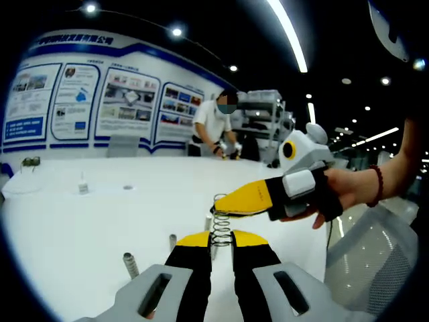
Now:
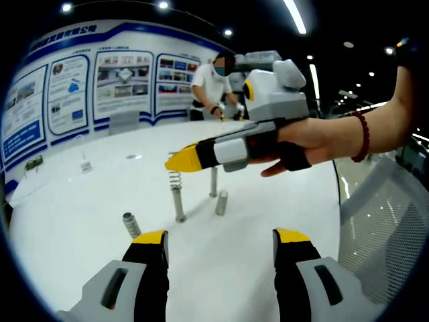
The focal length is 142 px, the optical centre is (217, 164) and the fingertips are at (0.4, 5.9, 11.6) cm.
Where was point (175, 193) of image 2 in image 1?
[172, 239]
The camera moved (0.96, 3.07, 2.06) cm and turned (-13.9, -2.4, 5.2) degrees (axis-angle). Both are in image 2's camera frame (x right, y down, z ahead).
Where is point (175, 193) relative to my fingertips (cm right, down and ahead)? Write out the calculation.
Match in image 1: (172, 239)
Lens distortion: too large to triangulate
Estimated depth ≈ 18.3 cm
Right of the camera ≈ -5.7 cm
Down from the camera ≈ 3.9 cm
From the fingertips = (right, down, depth) − fingertips = (-5.7, 3.9, 18.3) − (0.4, 5.9, 11.6) = (-6.1, -2.0, 6.7) cm
Would closing now pinch that exact spot? no
